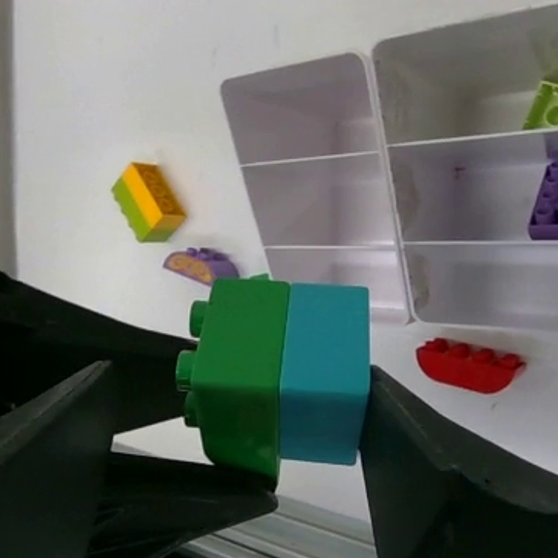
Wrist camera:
Working right-to-left across the frame, which of the red lego at (462,366) and the green lego at (231,375) gets handled last, the green lego at (231,375) or the red lego at (462,366)?

the green lego

In a re-render with exponential distance fog, which would show weaker contrast, the green lego at (231,375) or the red lego at (462,366)?

the red lego

To push the red lego at (462,366) off the farther of the photo's left and right edges, which side of it do I poke, right or left?

right

The gripper is over the teal-blue brick at (326,378) and must go to the green lego at (231,375). Which way across the image should it move, right or left?

left

